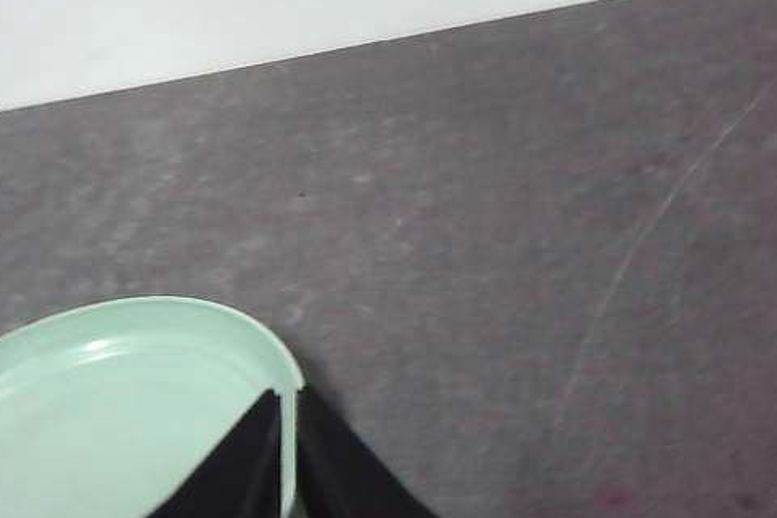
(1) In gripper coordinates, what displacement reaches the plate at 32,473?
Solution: left: 10.6 cm; down: 13.1 cm; forward: 14.5 cm
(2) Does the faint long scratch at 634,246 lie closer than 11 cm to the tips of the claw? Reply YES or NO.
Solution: NO
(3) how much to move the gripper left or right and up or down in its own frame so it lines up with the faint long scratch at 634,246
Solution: right: 16.6 cm; down: 5.8 cm
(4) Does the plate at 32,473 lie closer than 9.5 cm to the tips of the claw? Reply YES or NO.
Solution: NO
